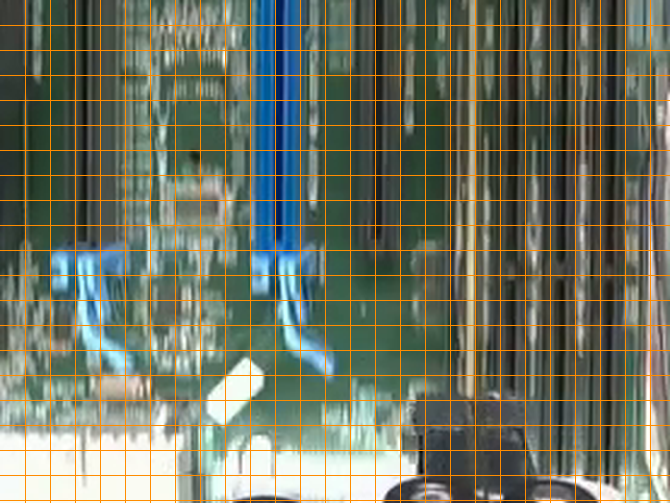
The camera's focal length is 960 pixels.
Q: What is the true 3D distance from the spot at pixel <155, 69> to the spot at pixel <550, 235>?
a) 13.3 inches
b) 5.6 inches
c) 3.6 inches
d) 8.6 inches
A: c)
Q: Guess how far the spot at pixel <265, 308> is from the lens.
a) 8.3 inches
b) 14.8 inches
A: a)
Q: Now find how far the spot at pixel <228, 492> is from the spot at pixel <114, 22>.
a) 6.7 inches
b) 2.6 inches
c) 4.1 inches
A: c)
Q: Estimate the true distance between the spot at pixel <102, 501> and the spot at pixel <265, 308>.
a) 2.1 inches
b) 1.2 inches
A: a)
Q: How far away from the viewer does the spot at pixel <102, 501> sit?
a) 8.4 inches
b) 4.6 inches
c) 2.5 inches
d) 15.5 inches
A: a)
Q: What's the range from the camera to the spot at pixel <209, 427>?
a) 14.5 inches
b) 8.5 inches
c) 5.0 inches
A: b)
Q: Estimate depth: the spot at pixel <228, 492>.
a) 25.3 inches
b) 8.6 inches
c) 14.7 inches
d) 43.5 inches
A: b)
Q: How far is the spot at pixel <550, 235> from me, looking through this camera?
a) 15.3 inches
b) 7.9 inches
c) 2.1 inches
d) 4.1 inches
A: b)
